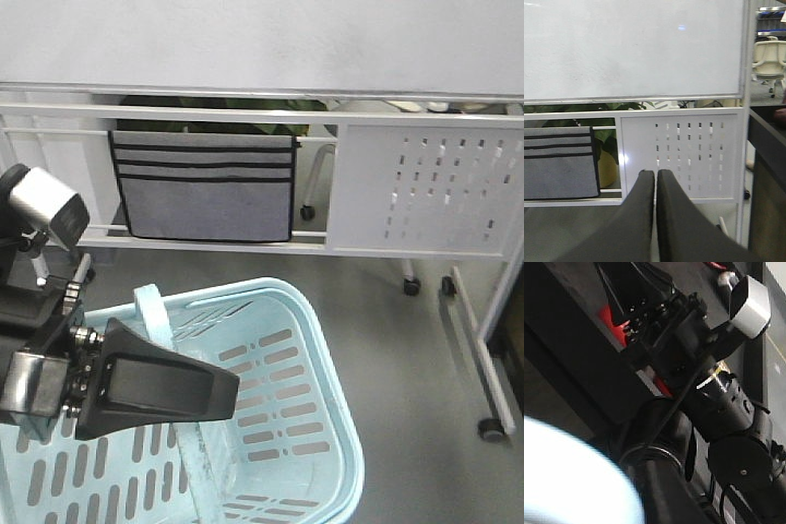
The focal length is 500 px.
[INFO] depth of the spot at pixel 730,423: 18.0in
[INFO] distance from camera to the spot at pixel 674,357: 17.4in
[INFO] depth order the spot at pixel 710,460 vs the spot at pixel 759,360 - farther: the spot at pixel 759,360
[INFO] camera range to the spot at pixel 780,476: 18.8in
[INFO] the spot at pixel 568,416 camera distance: 38.0in
